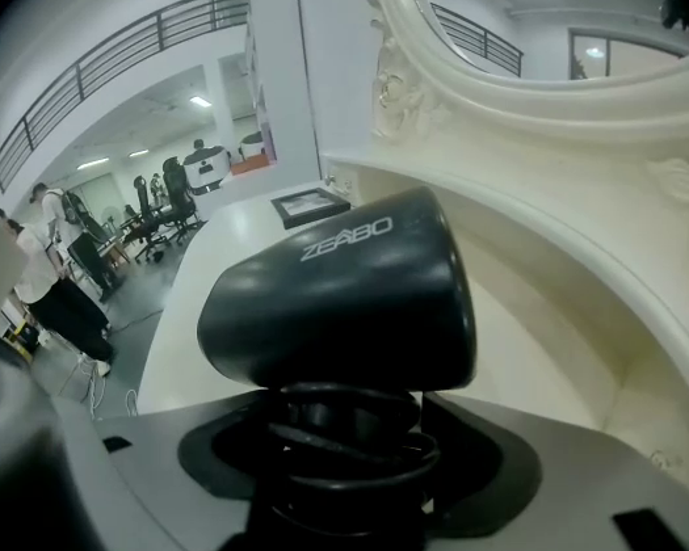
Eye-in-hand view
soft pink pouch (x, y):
soft pink pouch not found
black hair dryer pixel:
347,295
